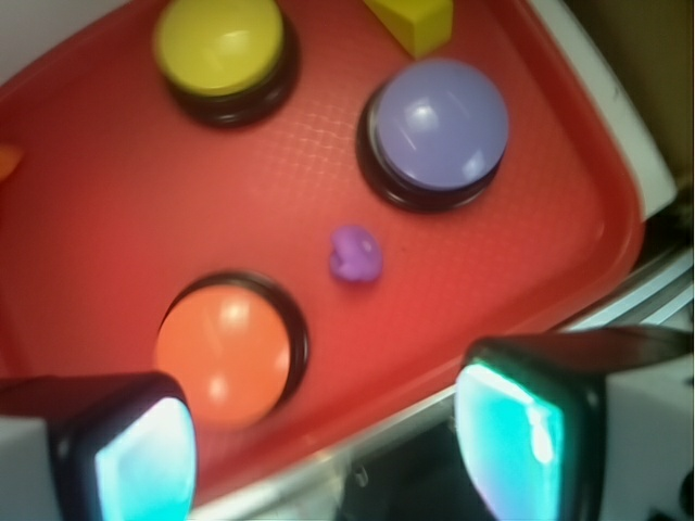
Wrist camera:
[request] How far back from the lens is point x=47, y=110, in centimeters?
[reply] 22.5 centimeters
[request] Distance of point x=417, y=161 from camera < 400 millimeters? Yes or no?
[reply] Yes
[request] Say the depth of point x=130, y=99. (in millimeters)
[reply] 223 millimeters
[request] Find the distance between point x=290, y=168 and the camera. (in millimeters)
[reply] 219 millimeters
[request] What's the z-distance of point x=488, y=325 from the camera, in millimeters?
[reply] 211 millimeters
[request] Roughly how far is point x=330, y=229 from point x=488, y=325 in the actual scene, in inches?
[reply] 4.3 inches
